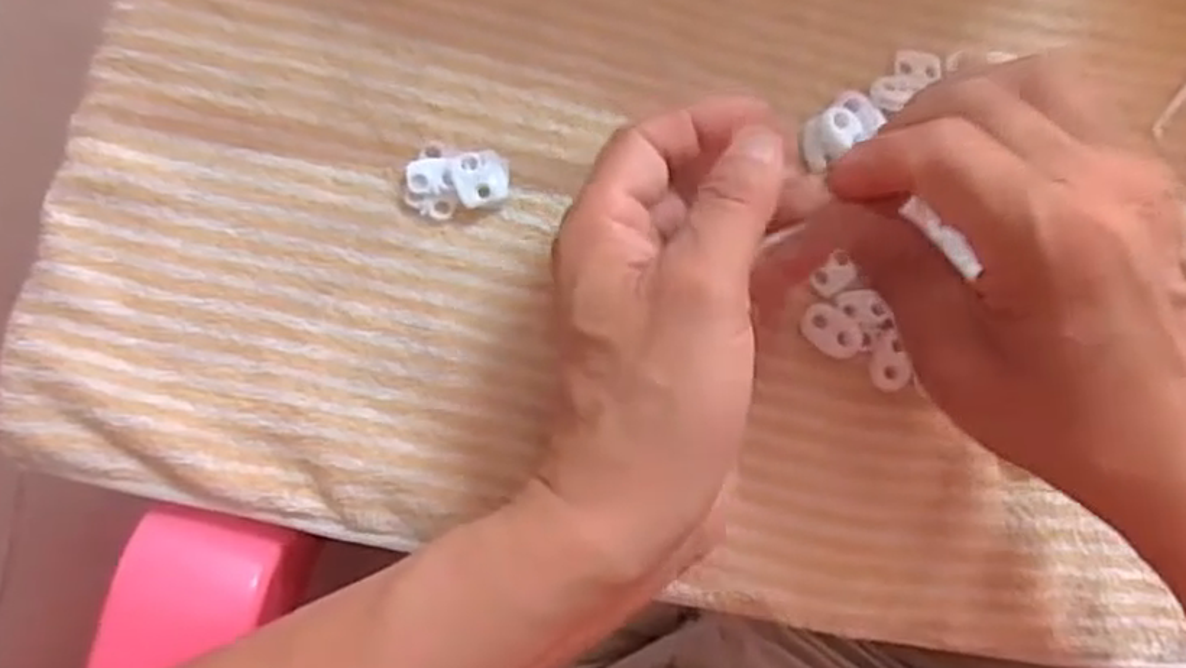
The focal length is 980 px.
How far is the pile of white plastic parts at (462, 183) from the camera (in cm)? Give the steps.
Endpoints: (403, 182), (510, 182)
True span ≈ 3.7 cm
Apparent span = 510 - 403 = 107 px
Distance from the camera = focal length × true span / apparent span = 980 × 3.7 / 107 = 33.9 cm
